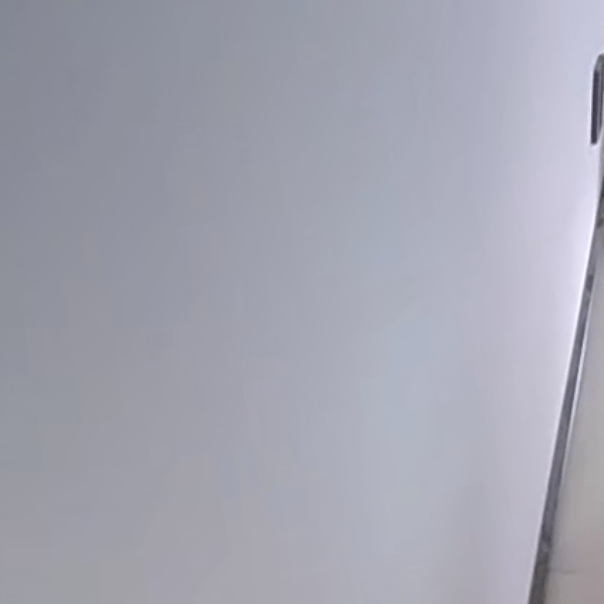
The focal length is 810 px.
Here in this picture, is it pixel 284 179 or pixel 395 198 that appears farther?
pixel 395 198

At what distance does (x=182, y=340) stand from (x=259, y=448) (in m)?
0.271

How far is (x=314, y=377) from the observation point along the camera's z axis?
1.178 m

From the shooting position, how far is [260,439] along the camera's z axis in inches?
46.55

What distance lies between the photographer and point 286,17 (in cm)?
60.3

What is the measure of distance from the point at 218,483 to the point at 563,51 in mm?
773

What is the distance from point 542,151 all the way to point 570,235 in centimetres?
19.6

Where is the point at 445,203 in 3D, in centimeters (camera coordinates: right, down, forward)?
(19.5, -13.2, 110.5)

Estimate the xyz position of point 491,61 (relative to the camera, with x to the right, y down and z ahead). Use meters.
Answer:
(0.223, -0.280, 0.973)

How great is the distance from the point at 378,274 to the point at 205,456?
35.4 cm

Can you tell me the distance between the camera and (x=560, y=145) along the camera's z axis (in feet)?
3.939

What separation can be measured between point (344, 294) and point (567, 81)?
44.3cm

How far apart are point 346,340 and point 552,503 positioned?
520 millimetres

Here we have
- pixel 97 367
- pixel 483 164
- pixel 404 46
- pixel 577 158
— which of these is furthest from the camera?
pixel 577 158

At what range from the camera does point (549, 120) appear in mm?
1167

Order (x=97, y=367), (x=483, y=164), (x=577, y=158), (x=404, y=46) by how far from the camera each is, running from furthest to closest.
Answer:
(x=577, y=158) → (x=483, y=164) → (x=97, y=367) → (x=404, y=46)

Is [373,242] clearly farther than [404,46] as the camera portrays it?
Yes

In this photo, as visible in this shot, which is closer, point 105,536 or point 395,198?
point 395,198

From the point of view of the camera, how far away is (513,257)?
4.158 feet

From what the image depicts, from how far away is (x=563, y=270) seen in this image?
4.380ft

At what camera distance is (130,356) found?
38.78 inches

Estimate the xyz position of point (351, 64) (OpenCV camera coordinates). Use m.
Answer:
(0.046, -0.209, 0.754)

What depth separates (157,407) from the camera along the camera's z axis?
3.509ft
